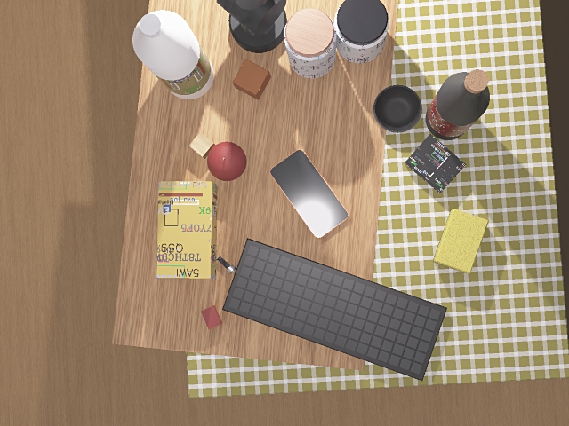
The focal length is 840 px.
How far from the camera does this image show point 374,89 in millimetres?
1446

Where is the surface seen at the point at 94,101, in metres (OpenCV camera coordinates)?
(-0.547, -0.321, 2.408)

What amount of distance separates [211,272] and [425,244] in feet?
1.204

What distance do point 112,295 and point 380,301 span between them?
3.819 ft

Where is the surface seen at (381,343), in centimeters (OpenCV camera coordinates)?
(16.4, 21.9, 140.5)

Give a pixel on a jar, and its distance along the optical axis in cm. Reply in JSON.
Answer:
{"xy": [361, 29], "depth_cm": 132.8}

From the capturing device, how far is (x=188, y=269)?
138.1 centimetres

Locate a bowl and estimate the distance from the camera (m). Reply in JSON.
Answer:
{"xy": [397, 108], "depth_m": 1.437}

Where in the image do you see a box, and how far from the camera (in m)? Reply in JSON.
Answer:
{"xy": [187, 230], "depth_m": 1.385}

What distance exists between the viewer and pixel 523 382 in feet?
7.508

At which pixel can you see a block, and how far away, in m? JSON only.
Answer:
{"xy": [252, 79], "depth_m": 1.413}

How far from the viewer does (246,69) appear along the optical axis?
55.68 inches

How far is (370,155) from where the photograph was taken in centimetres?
143.9

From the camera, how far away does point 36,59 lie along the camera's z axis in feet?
7.960

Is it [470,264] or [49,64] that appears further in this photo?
[49,64]

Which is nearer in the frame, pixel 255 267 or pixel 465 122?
pixel 465 122

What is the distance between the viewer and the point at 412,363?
140.0 centimetres

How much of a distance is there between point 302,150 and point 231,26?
0.804ft

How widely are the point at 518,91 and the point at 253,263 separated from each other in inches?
21.27

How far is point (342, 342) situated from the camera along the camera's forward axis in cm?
140.6
